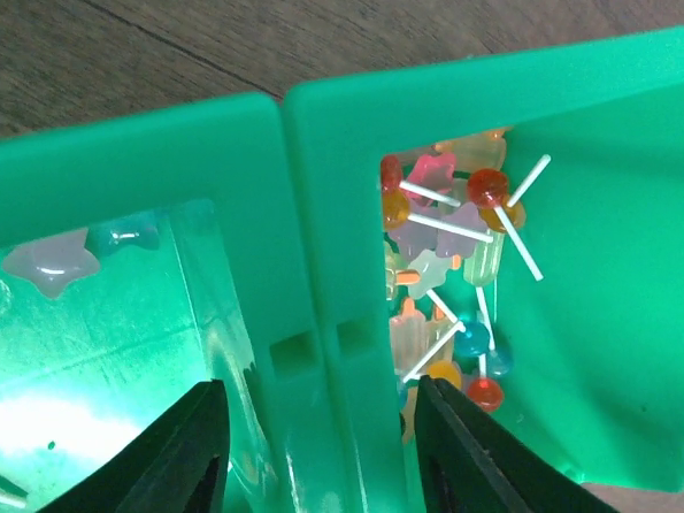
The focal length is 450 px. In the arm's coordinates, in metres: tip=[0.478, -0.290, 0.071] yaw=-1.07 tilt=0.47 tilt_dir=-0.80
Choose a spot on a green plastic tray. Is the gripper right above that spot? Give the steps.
Green plastic tray: pixel (259, 295)
Going straight down, the gripper lands at: (323, 405)
Error right in the picture ≈ -0.019 m
Error up in the picture ≈ 0.038 m
Picture right, in the arm's axes = (cos(yaw), sin(yaw)) = (cos(-1.07), sin(-1.07)) = (0.480, -0.877)
Picture up, in the arm's axes = (-sin(yaw), cos(yaw)) = (0.877, 0.480)
Move = error right * picture right + error up * picture up = -0.019 * (0.480, -0.877) + 0.038 * (0.877, 0.480) = (0.024, 0.035) m
New position = tip + move = (0.478, -0.290) + (0.024, 0.035) = (0.502, -0.255) m
Distance to move = sqrt(0.024^2 + 0.035^2) = 0.042 m
Lined up (within 0.02 m)? 0.042 >= 0.02, so no
